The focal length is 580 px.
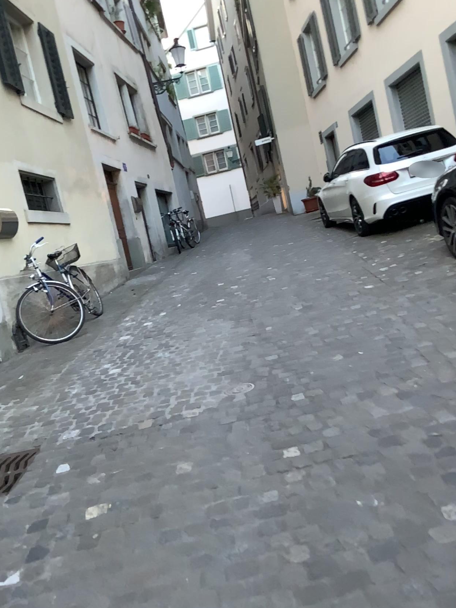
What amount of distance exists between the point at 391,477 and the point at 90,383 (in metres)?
2.60

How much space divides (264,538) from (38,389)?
278 cm

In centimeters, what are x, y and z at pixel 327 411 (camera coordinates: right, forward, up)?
(51, 303, -55)

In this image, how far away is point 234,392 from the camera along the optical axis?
3583 millimetres

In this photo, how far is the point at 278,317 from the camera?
4996mm

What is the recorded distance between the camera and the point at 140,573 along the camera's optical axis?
6.94 ft

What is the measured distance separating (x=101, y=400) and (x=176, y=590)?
6.81 feet

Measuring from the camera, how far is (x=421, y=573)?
1.79 metres

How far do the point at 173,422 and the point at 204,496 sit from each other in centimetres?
87

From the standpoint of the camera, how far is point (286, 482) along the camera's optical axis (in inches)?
97.0

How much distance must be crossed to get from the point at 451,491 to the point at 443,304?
2438 mm

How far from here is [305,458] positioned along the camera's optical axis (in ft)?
8.60

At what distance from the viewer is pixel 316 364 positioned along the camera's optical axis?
372 centimetres

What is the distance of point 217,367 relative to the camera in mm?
4102

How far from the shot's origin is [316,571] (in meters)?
1.91

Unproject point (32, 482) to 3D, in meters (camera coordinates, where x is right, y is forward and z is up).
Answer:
(-0.98, 2.99, -0.90)

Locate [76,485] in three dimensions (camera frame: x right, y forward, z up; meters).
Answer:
(-0.73, 2.85, -0.87)
